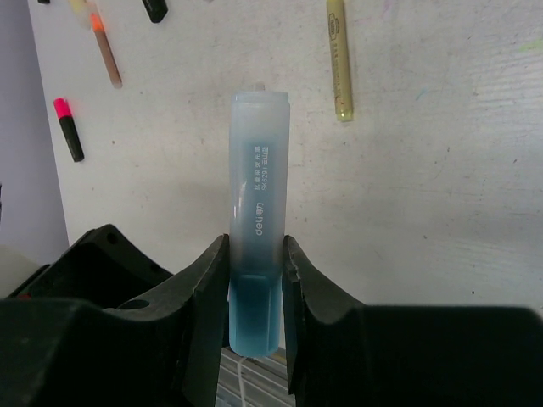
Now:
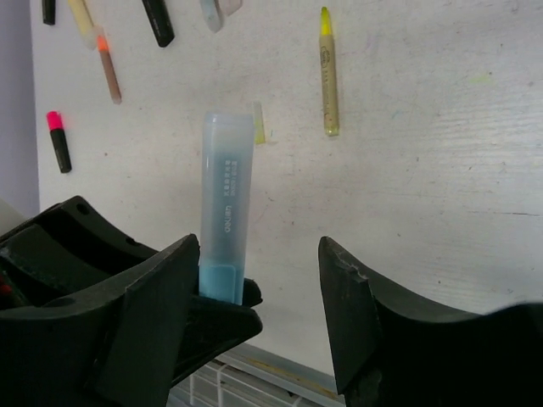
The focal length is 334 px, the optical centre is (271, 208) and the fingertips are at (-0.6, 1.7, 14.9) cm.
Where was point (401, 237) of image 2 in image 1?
[428, 240]
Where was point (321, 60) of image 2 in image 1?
[330, 30]
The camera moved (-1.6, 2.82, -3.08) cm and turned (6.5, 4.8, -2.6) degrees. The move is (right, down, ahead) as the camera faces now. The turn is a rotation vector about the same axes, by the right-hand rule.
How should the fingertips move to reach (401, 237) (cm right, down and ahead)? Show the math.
In image 1: (428, 240)
Lens distortion: small
Corrected for the turn = (428, 240) rotated by (-6.5, -4.8, 2.6) degrees = (395, 283)
Parallax in y = 283 − 237 = 46 px
Pixels from centre = 283 − 208 = 75 px
Depth = (focal length × move down − pixels from centre × move ahead) / parallax = (334 × 2.82 − 75 × (-3.08)) / 46 = (941.88 − (-231)) / 46 = 1172.88 / 46 = 25.5 cm
Right of the camera = (x − centre x) × depth / focal length = (401 − 271) × 25.5 / 334 = 9.9 cm
Down from the camera = (y − centre y) × depth / focal length = (237 − 208) × 25.5 / 334 = 2.2 cm
Offset = (right, down, depth) − fingertips = (9.9, 2.2, 25.5) − (-0.6, 1.7, 14.9) = (10.5, 0.5, 10.6) cm
Between the fingers? no
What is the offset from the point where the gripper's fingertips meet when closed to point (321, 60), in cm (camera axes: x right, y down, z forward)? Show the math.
In image 1: (330, 30)
Lens distortion: small
Corrected for the turn = (330, 30) rotated by (-6.5, -4.8, 2.6) degrees = (306, 80)
Parallax in y = 80 − 60 = 20 px
Pixels from centre = 80 − 208 = -128 px
Depth = (focal length × move down − pixels from centre × move ahead) / parallax = (334 × 2.82 − (-128) × (-3.08)) / 20 = (941.88 − 394.24) / 20 = 547.64 / 20 = 27.4 cm
Right of the camera ≈ 4.2 cm
Down from the camera ≈ -12.3 cm
Offset = (right, down, depth) − fingertips = (4.2, -12.3, 27.4) − (-0.6, 1.7, 14.9) = (4.8, -14.0, 12.5) cm
Between the fingers? no
